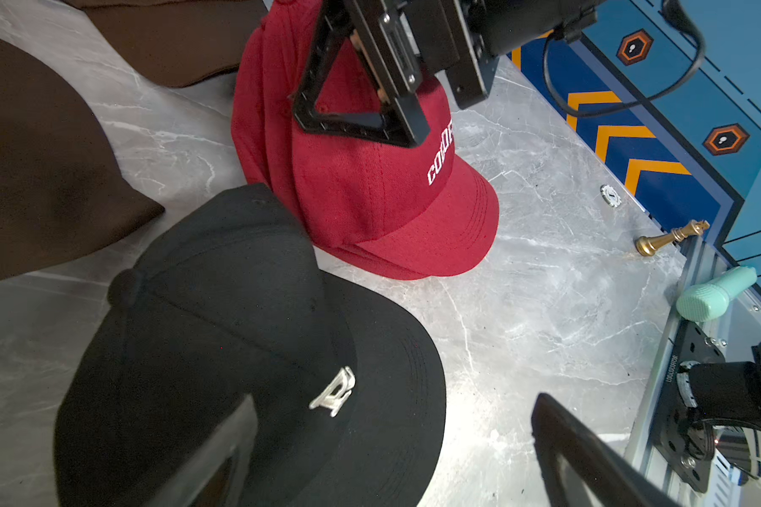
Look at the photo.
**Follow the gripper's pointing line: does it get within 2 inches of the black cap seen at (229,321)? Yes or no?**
No

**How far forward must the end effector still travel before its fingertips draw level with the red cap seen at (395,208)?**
5.8 inches

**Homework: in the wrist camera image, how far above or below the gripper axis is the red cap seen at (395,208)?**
Up: 0.6 inches

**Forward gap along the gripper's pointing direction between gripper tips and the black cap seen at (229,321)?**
1.5 inches

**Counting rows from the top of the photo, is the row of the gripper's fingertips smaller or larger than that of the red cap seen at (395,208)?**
Larger

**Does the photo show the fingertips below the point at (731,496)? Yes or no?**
No

